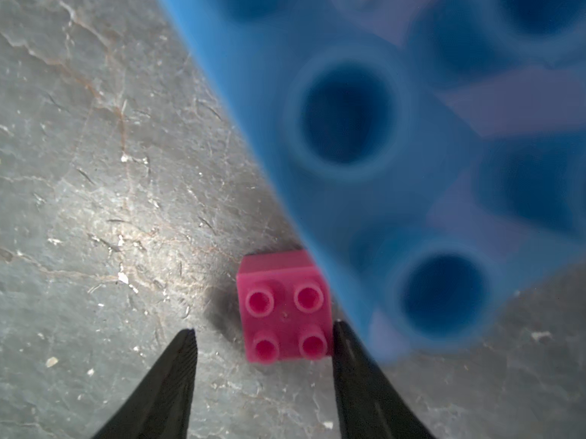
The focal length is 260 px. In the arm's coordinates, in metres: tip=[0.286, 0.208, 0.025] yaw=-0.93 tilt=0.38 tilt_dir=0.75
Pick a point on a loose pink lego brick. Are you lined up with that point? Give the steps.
Loose pink lego brick: at (283, 305)
Spot straight below the gripper: (259, 350)
Offset right in the picture: about 0.008 m
Offset up in the picture: about 0.019 m
Picture right, in the arm's axes = (cos(yaw), sin(yaw)) = (cos(-0.93), sin(-0.93)) = (0.598, -0.802)
Picture up, in the arm's axes = (-sin(yaw), cos(yaw)) = (0.802, 0.598)
Move = offset right * picture right + offset up * picture up = 0.008 * (0.598, -0.802) + 0.019 * (0.802, 0.598) = (0.020, 0.005) m
Goal = tip + move = (0.286, 0.208) + (0.020, 0.005) = (0.306, 0.213) m
Length of the move = sqrt(0.020^2 + 0.005^2) = 0.021 m
Lined up (within 0.02 m)? 0.021 >= 0.02, so no
